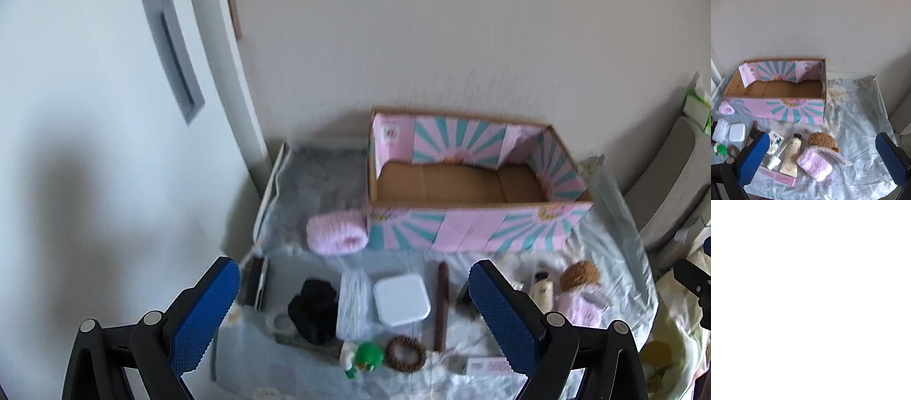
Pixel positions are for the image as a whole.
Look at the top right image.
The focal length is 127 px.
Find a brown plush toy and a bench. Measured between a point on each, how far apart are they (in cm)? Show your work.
Brown plush toy: pixel (822, 139), depth: about 26.8 cm
Bench: pixel (855, 113), depth: about 35.9 cm
Offset in the image plane: about 10.6 cm
Depth offset = 35.9 - 26.8 = 9.1 cm
Distance = sqrt(offset in the image plane^2 + depth offset^2) = sqrt(10.6^2 + 9.1^2) = 14.0 cm
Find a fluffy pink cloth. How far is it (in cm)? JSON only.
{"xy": [815, 164], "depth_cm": 24.5}
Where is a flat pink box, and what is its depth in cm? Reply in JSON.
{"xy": [779, 177], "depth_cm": 23.4}
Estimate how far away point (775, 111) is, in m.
0.317
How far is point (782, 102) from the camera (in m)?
0.288
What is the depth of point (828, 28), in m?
0.321
